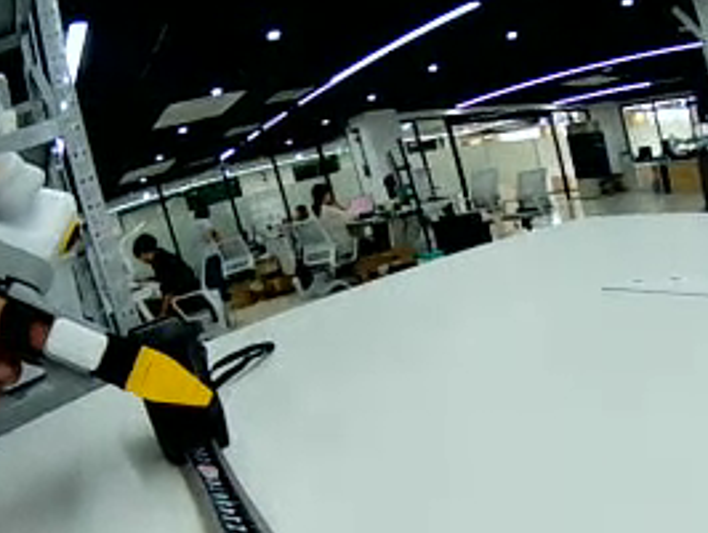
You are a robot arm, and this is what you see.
Seen from the camera, which is farther off, pixel x=379, y=150 or pixel x=424, y=318? The farther one is pixel x=379, y=150.
Seen from the camera, which is farther off, pixel x=323, y=366 or pixel x=408, y=209? The farther one is pixel x=408, y=209.
Seen from the camera, which is farther off, pixel x=360, y=398 or pixel x=706, y=121? The farther one is pixel x=706, y=121.
From the camera, how far is pixel x=461, y=163? I'd estimate 5.7 metres.
Straight-line distance, pixel x=408, y=209 to pixel x=379, y=150? The distance is about 0.8 metres.
